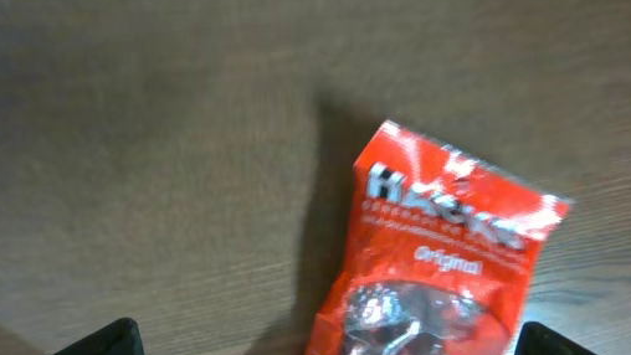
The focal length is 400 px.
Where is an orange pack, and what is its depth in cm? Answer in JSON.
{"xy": [452, 225], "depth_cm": 19.7}
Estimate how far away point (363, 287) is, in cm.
19.4
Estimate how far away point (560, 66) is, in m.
0.254
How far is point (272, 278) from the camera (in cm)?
21.6
